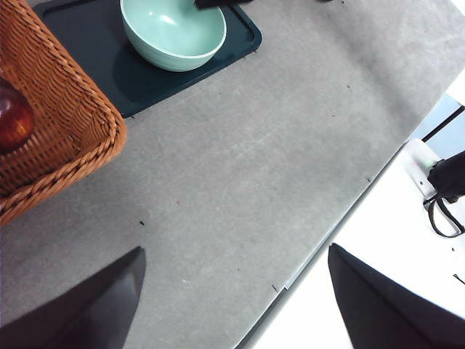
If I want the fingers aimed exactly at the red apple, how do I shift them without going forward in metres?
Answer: 0.181 left / 0.023 up
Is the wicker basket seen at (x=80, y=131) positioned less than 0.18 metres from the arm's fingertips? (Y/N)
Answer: N
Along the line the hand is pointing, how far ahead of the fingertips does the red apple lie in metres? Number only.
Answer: 0.165
